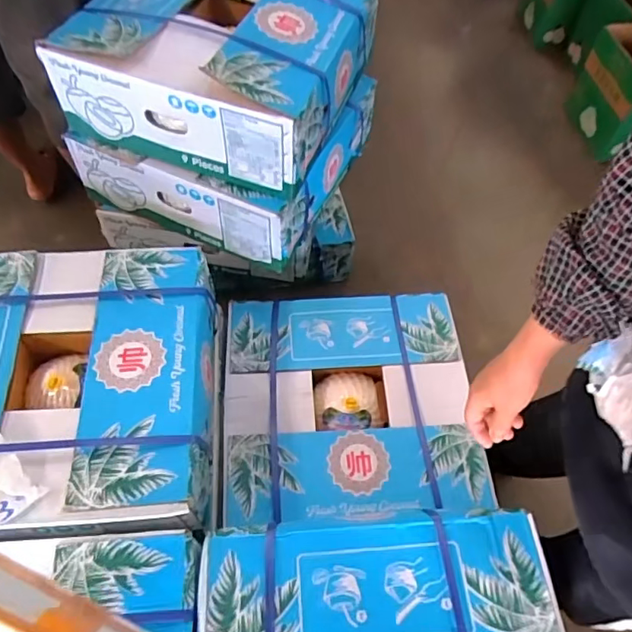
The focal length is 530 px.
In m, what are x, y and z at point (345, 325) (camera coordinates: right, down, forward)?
(0.059, 0.017, 1.039)

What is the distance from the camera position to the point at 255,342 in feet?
3.310

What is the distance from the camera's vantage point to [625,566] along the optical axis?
56.1 cm

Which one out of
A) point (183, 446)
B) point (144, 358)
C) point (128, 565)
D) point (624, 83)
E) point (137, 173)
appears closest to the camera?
point (128, 565)

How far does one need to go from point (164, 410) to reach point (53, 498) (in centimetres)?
17.4

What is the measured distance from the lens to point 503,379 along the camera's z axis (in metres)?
0.541

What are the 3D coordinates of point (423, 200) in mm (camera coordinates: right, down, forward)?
(381, -412, 1859)

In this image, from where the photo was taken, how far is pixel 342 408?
0.955m

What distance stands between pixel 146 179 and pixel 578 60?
169.6cm

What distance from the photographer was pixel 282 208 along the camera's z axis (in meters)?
0.906

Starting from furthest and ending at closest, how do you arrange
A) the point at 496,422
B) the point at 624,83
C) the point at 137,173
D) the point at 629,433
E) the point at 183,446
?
the point at 624,83 > the point at 137,173 > the point at 183,446 > the point at 496,422 > the point at 629,433

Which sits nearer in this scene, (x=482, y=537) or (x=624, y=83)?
(x=482, y=537)

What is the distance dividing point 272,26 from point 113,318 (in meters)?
0.538

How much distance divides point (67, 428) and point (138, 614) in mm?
256

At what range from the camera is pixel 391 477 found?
0.887 metres

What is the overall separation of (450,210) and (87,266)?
4.369 feet

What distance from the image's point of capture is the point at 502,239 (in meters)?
1.835

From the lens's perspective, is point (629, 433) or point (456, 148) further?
point (456, 148)

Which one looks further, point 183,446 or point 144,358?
point 144,358

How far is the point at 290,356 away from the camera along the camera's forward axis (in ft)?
3.276

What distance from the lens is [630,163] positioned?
1.275ft

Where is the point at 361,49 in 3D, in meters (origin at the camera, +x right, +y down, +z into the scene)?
(0.088, -0.512, 0.999)

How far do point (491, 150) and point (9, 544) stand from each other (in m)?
1.813
